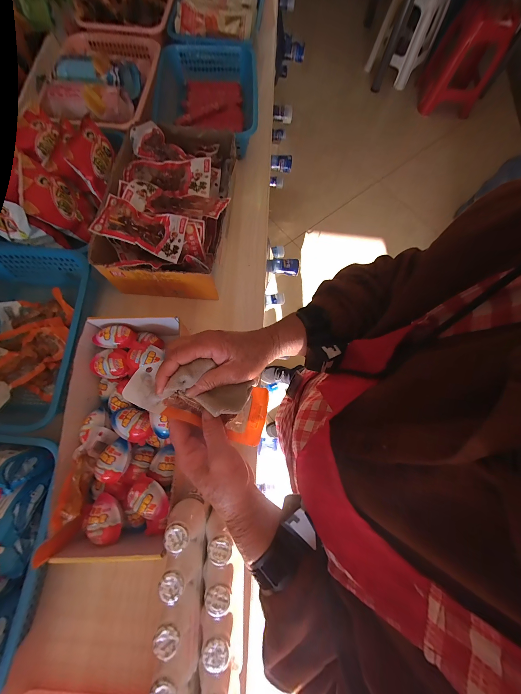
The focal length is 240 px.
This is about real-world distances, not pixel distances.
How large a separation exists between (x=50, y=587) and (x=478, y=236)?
0.72 m

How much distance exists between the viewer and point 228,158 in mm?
573

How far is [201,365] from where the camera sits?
0.28 m

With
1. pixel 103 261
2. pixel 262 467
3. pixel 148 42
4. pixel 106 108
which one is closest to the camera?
pixel 103 261

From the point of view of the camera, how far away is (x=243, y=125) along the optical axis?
64.9 centimetres

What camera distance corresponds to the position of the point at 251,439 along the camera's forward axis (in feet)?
1.07

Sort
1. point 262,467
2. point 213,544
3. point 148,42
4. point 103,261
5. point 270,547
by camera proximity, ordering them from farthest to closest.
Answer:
point 262,467 > point 148,42 > point 103,261 > point 213,544 > point 270,547

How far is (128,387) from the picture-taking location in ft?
0.89

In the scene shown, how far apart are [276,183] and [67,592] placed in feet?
5.39

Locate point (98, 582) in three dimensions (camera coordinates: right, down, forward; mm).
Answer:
(-269, 391, 404)

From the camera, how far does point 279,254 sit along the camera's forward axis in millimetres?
1281

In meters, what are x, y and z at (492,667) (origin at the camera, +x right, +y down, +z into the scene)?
(0.113, 0.157, 0.119)

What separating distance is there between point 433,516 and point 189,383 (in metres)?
0.23

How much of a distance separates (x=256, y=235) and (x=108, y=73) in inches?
19.11

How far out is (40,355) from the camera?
46.9 cm

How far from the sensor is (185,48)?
66.6cm

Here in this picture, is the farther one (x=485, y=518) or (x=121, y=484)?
(x=121, y=484)

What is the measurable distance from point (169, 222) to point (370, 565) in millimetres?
538

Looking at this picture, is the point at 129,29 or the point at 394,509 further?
the point at 129,29

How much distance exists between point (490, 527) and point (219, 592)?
1.007 feet

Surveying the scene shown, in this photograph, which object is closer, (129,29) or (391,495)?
(391,495)

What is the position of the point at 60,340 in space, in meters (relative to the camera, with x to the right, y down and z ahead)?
(-0.400, -0.013, 0.486)

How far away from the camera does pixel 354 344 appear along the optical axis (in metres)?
0.28
